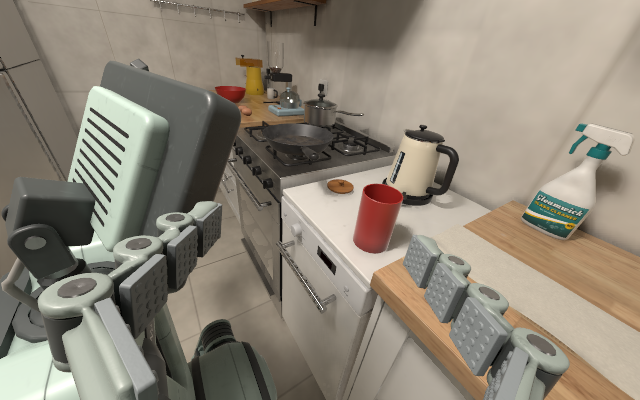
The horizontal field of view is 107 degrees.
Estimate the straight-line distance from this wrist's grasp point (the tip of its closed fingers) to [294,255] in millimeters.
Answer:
747

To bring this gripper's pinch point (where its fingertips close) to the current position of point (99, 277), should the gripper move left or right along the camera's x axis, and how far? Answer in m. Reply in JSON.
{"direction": "left", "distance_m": 0.065}

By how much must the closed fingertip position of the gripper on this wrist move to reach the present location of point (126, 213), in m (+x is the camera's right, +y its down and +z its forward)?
(-0.163, -0.010, 0.055)

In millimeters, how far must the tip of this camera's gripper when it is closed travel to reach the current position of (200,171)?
112

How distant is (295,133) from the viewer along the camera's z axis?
106.1 cm

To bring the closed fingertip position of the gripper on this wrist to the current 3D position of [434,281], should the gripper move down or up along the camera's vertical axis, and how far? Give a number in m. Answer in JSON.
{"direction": "down", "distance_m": 0.020}

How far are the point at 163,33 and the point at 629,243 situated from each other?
8.092 ft

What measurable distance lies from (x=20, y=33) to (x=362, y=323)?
2.124m

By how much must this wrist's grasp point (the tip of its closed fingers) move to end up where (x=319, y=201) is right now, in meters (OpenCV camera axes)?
(0.000, -0.017, 0.630)

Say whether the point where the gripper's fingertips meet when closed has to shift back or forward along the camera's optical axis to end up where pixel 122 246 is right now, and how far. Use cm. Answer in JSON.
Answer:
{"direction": "back", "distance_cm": 6.2}

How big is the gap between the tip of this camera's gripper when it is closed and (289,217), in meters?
0.673

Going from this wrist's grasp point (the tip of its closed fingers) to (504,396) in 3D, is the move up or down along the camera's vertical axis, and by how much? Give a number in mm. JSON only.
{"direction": "down", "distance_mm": 29}

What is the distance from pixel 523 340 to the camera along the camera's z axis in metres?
0.080

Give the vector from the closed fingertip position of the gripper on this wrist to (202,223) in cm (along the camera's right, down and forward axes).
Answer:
(-5.6, -1.0, -3.1)

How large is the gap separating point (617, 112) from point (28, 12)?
2.561m

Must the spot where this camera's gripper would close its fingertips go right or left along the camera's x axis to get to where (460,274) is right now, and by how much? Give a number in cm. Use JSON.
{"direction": "right", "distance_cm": 7.0}

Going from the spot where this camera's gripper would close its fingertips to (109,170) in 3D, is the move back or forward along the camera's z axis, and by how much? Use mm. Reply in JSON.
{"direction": "forward", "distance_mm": 73}

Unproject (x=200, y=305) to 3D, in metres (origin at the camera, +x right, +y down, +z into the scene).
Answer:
(-0.670, 0.592, 1.338)

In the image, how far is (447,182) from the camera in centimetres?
72.7

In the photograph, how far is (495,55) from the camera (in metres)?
0.729
